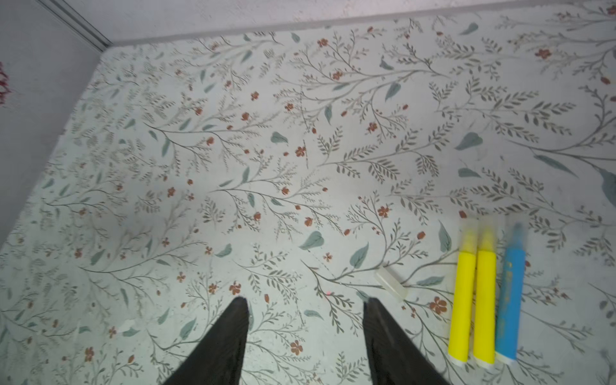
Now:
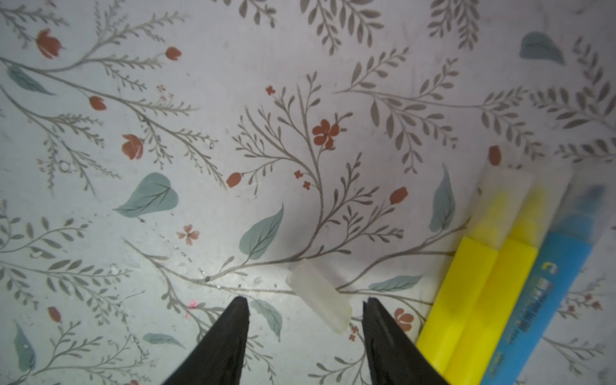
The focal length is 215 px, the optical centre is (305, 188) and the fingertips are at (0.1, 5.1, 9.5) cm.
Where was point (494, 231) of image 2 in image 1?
[469, 246]
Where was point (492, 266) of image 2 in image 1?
[474, 263]
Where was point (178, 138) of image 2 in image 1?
[325, 217]
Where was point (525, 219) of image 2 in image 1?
[484, 240]
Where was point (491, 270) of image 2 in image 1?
[477, 267]
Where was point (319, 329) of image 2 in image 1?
[394, 307]
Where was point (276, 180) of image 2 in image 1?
[364, 231]
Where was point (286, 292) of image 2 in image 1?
[373, 286]
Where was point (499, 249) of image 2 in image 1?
[475, 254]
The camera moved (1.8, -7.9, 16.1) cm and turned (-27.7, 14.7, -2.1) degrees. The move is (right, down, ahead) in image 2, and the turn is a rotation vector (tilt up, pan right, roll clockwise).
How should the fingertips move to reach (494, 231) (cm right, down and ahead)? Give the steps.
Match in image 1: (469, 246)
Lens distortion: small
Without the rotation = (469, 246) rotated by (27.7, -14.7, 2.1) degrees = (393, 143)
Disparity in x = 393 - 494 = -101 px
Pixels from centre = 393 - 305 = 88 px
Depth = (focal length * move right - pixels from centre * move ahead) / disparity = (215 * 1.8 - 88 * 16.1) / (-101) = (387 - 1416.8) / (-101) = -1029.8 / (-101) = 10.2 cm
Right of the camera = (x - centre x) * depth / focal length = (494 - 305) * 10.2 / 215 = 9.0 cm
Down from the camera = (y - centre y) * depth / focal length = (231 - 188) * 10.2 / 215 = 2.0 cm
From the fingertips = (right, down, depth) - fingertips = (9.0, 2.0, 10.2) - (0.1, 5.1, 9.5) = (8.9, -3.1, 0.7) cm
Between the fingers? no
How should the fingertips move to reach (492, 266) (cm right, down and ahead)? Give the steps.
Match in image 1: (474, 263)
Lens distortion: small
Without the rotation = (474, 263) rotated by (27.7, -14.7, 2.1) degrees = (392, 157)
Disparity in y = 157 - 266 = -109 px
Pixels from centre = 157 - 188 = -31 px
Depth = (focal length * move down - pixels from centre * move ahead) / disparity = (215 * (-7.9) - (-31) * 16.1) / (-109) = (-1698.5 - (-499.1)) / (-109) = -1199.4 / (-109) = 11.0 cm
Right of the camera: about 9.6 cm
Down from the camera: about 3.7 cm
From the fingertips = (right, down, depth) - fingertips = (9.6, 3.7, 11.0) - (0.1, 5.1, 9.5) = (9.5, -1.4, 1.5) cm
Between the fingers? no
